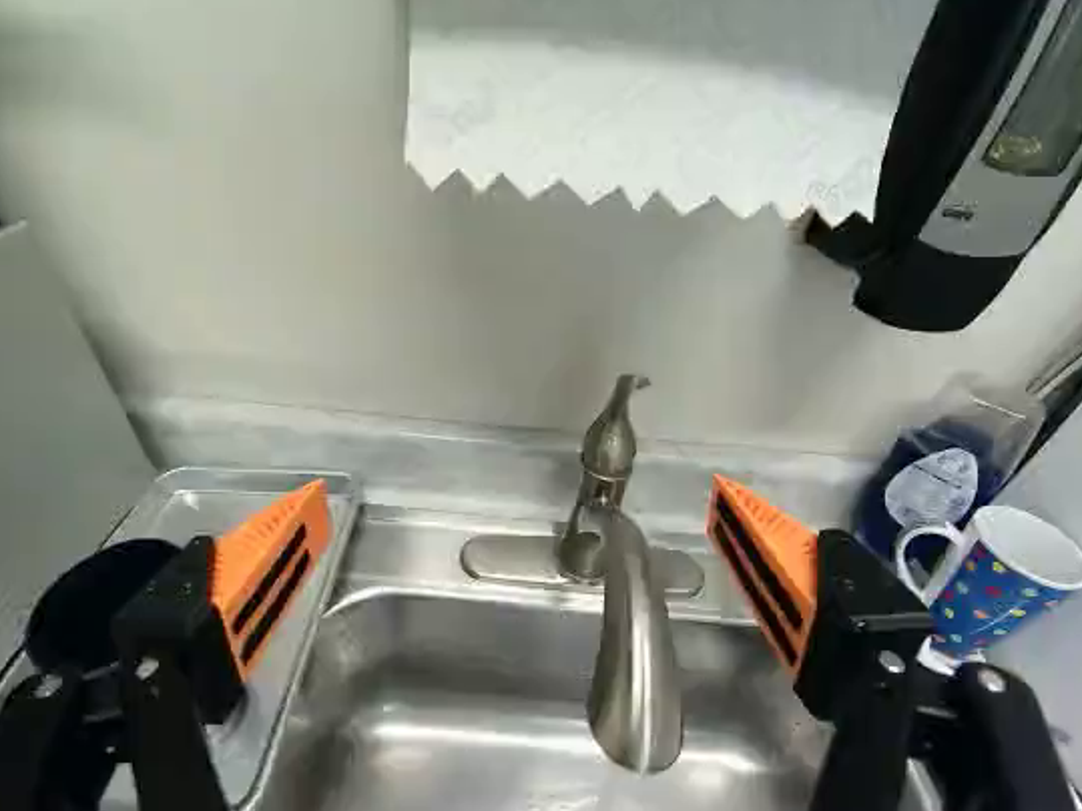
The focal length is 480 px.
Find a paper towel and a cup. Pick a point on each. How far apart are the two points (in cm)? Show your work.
Paper towel: pixel (689, 41), depth ≈ 18.4 cm
Cup: pixel (1006, 571), depth ≈ 39.1 cm
Difference in the image plane ≈ 45.1 cm
Depth difference = 39.1 − 18.4 = 20.7 cm
Straight-line distance = √(difference in the image plane² + depth difference²) = √(45.1² + 20.7²) = 49.6 cm
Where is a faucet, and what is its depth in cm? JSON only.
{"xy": [637, 697], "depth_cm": 24.7}
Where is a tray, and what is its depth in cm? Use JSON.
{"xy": [189, 502], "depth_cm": 54.9}
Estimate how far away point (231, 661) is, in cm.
12.1
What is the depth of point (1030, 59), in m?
0.247
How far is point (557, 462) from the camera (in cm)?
54.8
